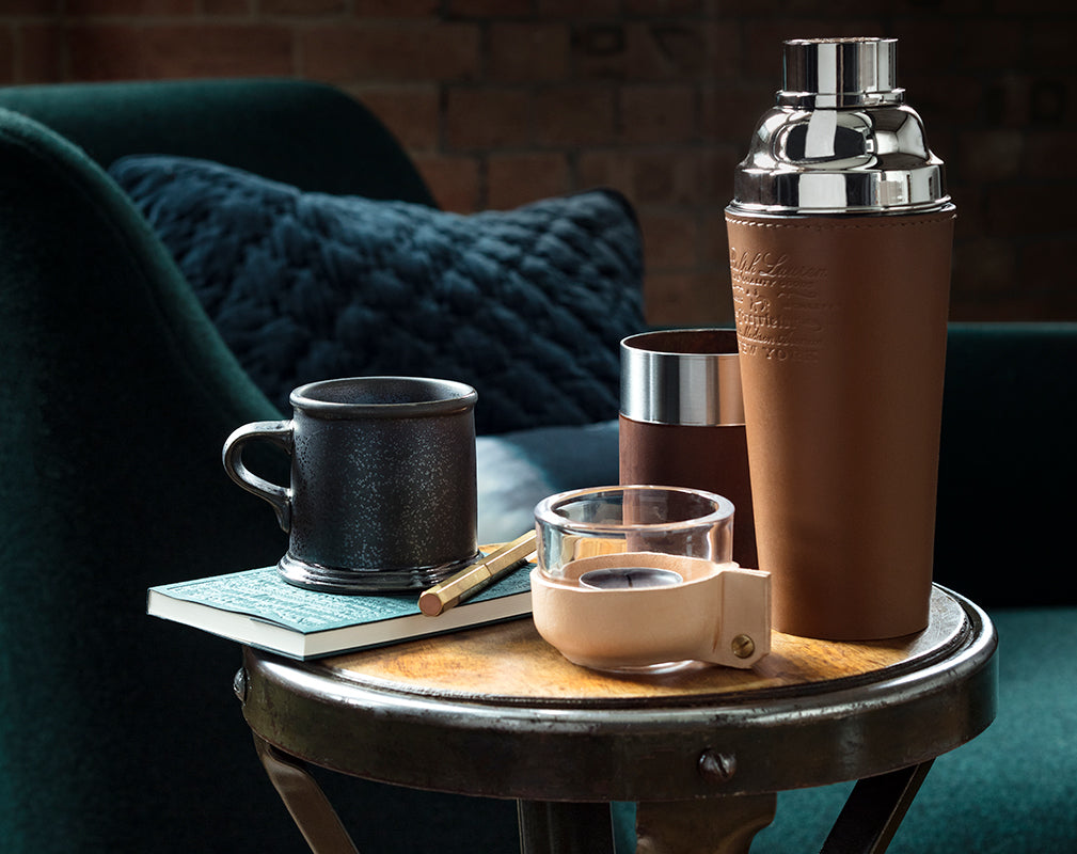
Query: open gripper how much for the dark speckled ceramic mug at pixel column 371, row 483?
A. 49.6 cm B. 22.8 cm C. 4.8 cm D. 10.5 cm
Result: D
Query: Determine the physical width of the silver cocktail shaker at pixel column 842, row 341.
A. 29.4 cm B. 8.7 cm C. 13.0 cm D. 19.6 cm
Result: B
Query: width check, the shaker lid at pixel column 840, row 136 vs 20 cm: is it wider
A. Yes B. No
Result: B
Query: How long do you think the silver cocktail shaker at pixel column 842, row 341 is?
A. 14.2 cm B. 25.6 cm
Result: B
